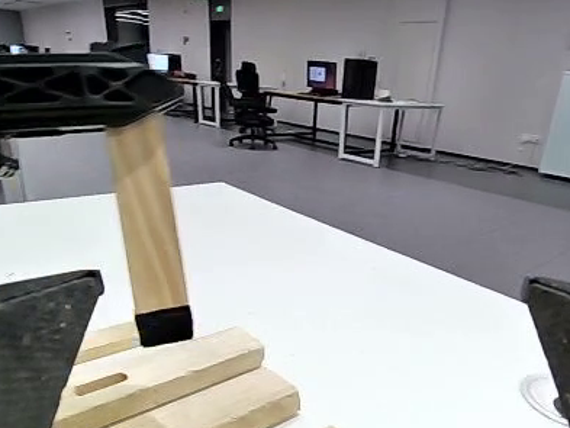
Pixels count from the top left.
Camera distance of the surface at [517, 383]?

12.7 inches.

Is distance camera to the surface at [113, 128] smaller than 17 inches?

Yep.

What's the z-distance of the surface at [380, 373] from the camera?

12.9 inches.

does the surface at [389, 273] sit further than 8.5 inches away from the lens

Yep.

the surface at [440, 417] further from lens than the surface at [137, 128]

Yep.

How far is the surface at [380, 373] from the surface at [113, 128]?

10.0 inches.

